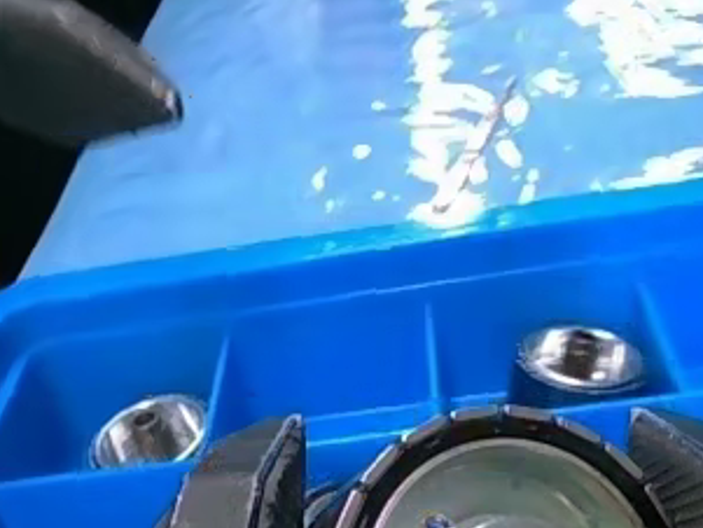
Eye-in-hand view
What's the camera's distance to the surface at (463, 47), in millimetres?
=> 509 millimetres.
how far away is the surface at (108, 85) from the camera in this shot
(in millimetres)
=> Close to 172 millimetres.
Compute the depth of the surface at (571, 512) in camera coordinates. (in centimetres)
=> Maybe 8.3 centimetres.
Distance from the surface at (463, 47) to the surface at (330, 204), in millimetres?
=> Close to 164 millimetres.
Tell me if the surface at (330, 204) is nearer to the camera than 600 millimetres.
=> Yes.
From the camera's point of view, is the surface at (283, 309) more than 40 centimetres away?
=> No.
